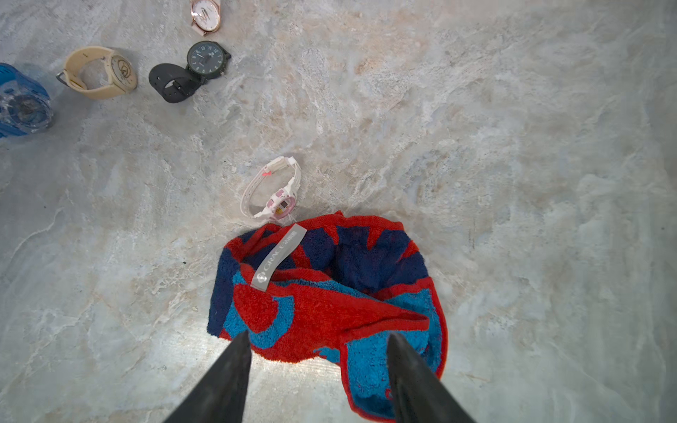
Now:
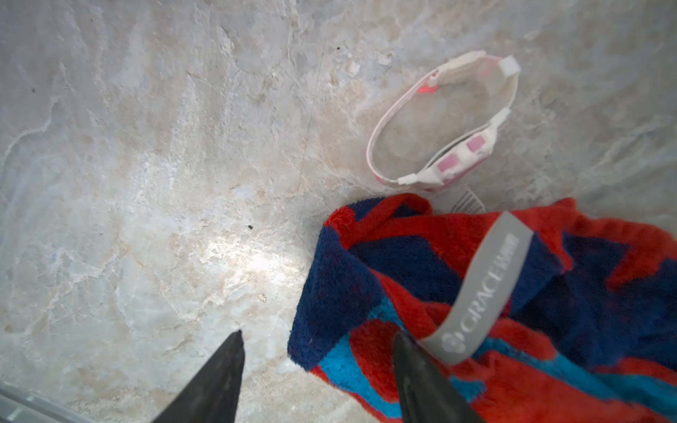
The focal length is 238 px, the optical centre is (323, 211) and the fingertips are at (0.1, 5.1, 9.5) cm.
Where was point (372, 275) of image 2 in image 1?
[239, 260]
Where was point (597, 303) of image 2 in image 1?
[360, 256]
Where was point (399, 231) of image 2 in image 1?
[265, 243]
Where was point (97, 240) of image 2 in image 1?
[77, 296]
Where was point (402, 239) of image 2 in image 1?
[266, 247]
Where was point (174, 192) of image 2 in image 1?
[135, 251]
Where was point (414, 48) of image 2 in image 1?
[260, 156]
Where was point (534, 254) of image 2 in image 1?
[320, 237]
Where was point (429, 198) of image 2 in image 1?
[279, 224]
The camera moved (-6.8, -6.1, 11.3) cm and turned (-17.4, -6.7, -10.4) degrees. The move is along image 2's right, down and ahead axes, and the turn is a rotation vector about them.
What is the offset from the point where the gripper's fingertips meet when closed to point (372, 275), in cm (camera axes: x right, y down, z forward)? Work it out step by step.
In image 1: (239, 260)
Lens distortion: small
With the camera's turn undone = (239, 260) rotated by (17.4, 6.7, 10.4) degrees = (269, 174)
Shift in x = 269 - 372 = -103 px
Pixels from centre = 269 - 323 = -54 px
Depth = (focal length * move right - pixels from centre * move ahead) / shift = (238 * (-6.8) - (-54) * 11.3) / (-103) = (-1618.4 - (-610.2)) / (-103) = -1008.2 / (-103) = 9.8 cm
Right of the camera = (x - centre x) * depth / focal length = (372 - 323) * 9.8 / 238 = 2.0 cm
Down from the camera = (y - centre y) * depth / focal length = (275 - 211) * 9.8 / 238 = 2.6 cm
From the fingertips = (right, down, depth) - fingertips = (2.0, 2.6, 9.8) - (0.1, 5.1, 9.5) = (1.9, -2.5, 0.3) cm
Would closing now pinch that exact spot? no
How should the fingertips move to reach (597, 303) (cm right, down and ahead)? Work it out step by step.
In image 1: (360, 256)
Lens distortion: small
With the camera's turn undone = (360, 256) rotated by (17.4, 6.7, 10.4) degrees = (386, 192)
Shift in x = 386 - 597 = -211 px
Pixels from centre = 386 - 323 = 63 px
Depth = (focal length * move right - pixels from centre * move ahead) / shift = (238 * (-6.8) - 63 * 11.3) / (-211) = (-1618.4 - 711.9) / (-211) = -2330.3 / (-211) = 11.0 cm
Right of the camera: about 12.7 cm
Down from the camera: about 4.0 cm
From the fingertips = (right, down, depth) - fingertips = (12.7, 4.0, 11.0) - (0.1, 5.1, 9.5) = (12.6, -1.1, 1.5) cm
Would closing now pinch that exact spot? no
